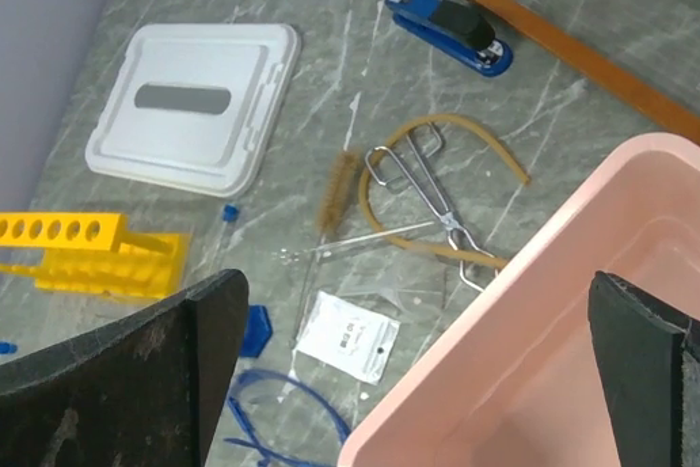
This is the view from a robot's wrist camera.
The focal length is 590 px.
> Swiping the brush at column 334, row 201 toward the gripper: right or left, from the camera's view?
Right
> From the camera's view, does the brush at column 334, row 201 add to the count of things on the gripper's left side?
Yes
